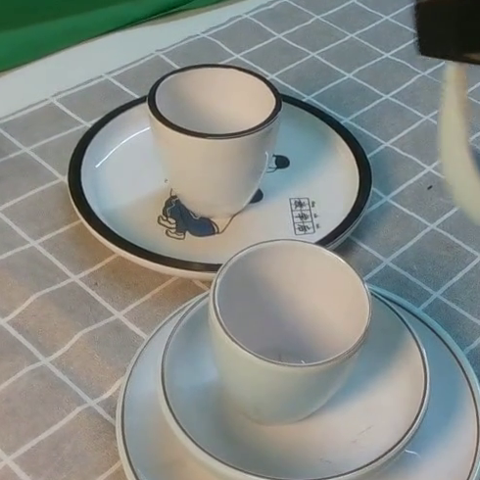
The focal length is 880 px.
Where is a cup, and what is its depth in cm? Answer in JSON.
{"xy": [291, 297], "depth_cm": 42.9}
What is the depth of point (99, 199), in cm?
54.0
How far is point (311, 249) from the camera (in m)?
0.423
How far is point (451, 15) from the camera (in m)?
0.290
